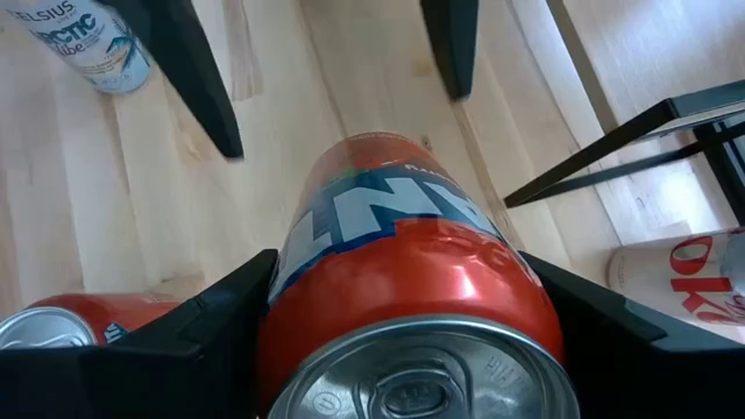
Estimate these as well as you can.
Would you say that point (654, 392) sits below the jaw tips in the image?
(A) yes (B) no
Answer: A
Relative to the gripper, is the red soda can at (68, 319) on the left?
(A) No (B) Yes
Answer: B
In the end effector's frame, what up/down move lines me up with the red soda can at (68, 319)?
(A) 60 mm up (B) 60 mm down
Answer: B
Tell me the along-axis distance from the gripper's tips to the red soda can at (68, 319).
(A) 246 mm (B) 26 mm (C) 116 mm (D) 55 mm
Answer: D
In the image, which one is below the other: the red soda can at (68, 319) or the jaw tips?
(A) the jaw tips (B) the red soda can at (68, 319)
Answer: B
